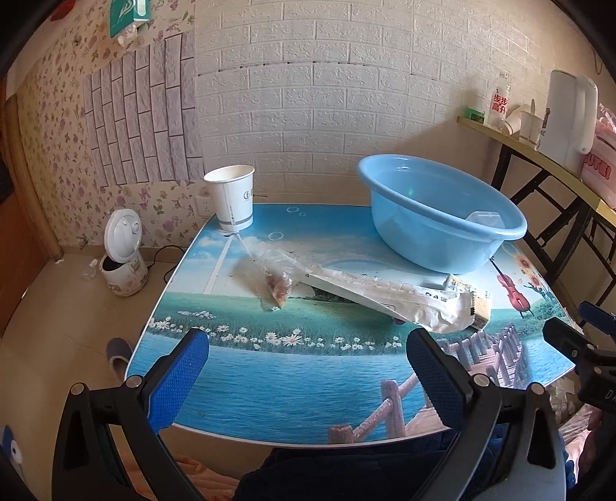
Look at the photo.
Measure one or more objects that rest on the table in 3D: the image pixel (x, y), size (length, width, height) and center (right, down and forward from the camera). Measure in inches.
- white plastic package: [437, 311]; [6.5, 1.6, 1.5]; [2.9, 1.9, 8.2] in

